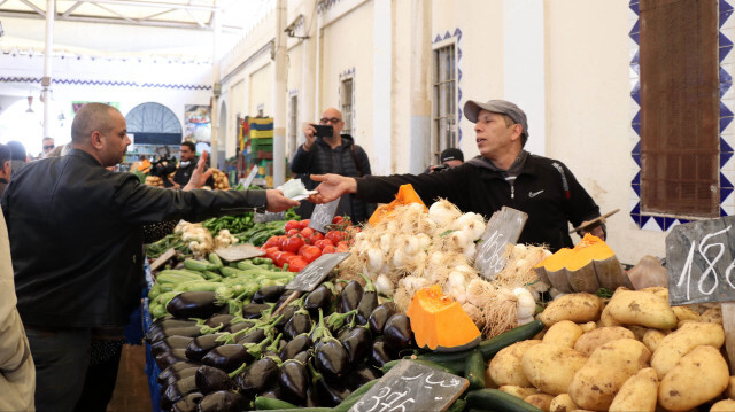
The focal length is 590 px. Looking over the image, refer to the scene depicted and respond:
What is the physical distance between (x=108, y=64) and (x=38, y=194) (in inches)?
942

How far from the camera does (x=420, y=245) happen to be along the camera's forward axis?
2.36 m

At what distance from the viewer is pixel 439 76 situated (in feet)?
24.9

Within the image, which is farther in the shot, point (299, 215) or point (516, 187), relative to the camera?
point (299, 215)

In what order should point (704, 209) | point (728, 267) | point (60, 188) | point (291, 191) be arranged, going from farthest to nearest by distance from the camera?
point (704, 209), point (291, 191), point (60, 188), point (728, 267)

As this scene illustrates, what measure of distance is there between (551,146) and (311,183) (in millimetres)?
2363

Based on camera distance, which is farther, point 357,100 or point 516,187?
point 357,100

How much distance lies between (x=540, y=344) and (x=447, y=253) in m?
0.78

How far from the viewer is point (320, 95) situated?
12.1 m

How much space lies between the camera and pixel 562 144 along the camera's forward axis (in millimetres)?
5309

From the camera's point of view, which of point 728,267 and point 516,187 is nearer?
point 728,267

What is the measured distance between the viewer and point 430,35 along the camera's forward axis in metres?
7.23

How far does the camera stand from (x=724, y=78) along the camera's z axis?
382 cm

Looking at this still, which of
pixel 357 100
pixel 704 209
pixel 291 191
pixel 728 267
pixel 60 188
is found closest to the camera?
pixel 728 267

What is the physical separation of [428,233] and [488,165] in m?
0.98

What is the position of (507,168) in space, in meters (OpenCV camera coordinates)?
(0.77, -0.21, 3.26)

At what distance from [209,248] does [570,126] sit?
3235mm

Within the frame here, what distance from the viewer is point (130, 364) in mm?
4652

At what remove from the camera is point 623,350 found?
1.37 meters

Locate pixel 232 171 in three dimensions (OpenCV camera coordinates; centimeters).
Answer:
(-406, -104, 1780)

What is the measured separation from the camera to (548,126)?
5414 millimetres

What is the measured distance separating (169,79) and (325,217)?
76.3ft

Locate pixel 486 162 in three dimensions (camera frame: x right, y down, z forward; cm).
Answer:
(66, -24, 330)
